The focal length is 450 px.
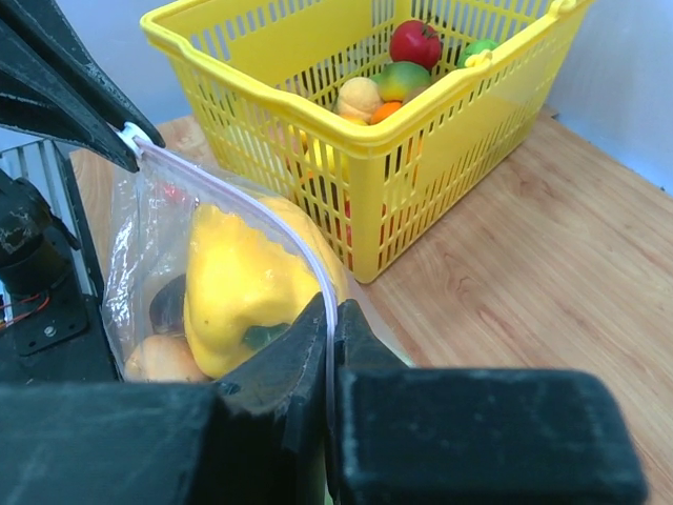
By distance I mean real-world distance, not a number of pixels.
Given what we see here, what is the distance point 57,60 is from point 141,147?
4.5 cm

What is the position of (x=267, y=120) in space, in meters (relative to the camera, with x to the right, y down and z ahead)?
(-0.059, -0.114, 0.391)

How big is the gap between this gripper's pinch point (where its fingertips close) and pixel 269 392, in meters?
0.08

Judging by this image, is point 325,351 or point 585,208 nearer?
point 325,351

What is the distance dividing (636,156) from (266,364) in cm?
73.6

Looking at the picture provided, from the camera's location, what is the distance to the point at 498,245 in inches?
21.85

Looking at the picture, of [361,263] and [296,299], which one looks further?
[361,263]

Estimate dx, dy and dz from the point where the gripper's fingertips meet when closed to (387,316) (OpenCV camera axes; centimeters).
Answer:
(5.7, 5.3, 34.9)

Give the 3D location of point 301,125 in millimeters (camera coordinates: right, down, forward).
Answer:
(-27, -99, 354)

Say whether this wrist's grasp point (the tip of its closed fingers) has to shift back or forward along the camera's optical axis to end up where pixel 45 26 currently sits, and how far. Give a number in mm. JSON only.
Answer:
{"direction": "forward", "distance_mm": 32}

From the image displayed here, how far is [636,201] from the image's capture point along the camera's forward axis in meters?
0.59

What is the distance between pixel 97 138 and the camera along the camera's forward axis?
19.5cm

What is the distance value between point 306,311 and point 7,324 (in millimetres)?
522

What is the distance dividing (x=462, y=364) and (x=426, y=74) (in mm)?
393

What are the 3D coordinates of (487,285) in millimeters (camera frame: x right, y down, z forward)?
(176, 39, 518)

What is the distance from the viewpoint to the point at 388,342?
476 millimetres

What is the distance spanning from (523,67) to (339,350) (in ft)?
1.46

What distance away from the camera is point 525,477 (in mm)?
29

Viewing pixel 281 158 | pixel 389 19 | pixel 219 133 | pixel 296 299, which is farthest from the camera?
pixel 389 19

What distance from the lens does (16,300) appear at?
0.52m

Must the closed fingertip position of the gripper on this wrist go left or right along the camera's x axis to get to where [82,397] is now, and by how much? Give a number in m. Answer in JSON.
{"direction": "left", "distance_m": 0.019}

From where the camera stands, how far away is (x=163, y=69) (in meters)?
0.76

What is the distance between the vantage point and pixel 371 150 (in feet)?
1.06

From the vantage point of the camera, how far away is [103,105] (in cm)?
19.8

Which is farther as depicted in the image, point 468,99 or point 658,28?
point 658,28

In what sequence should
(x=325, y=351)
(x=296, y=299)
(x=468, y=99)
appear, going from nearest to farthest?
(x=325, y=351), (x=296, y=299), (x=468, y=99)

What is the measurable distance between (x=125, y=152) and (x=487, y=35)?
23.77 inches
